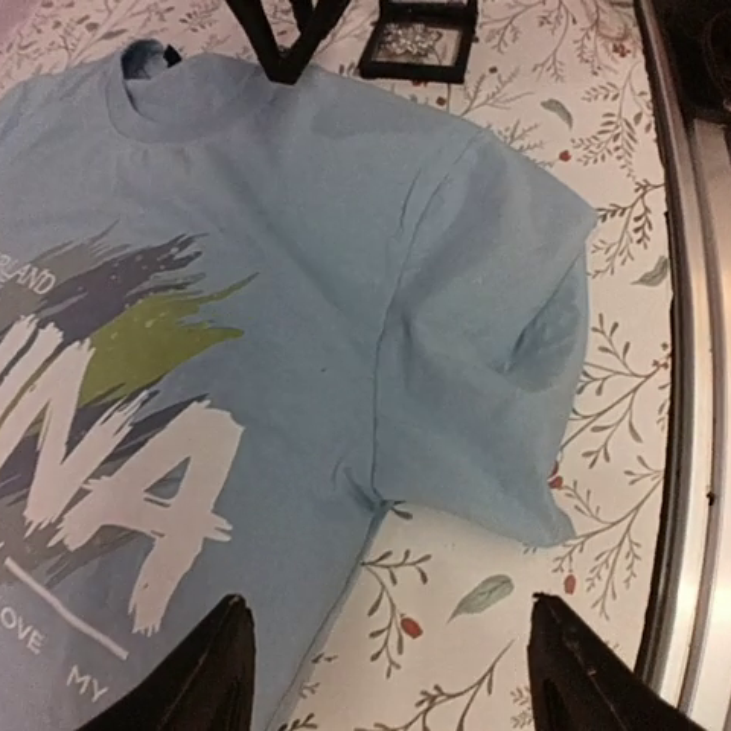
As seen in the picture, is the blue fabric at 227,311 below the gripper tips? No.
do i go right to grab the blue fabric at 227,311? No
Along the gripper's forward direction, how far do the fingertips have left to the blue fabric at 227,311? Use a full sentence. To be level with the blue fabric at 227,311, the gripper must still advance 7.1 inches.
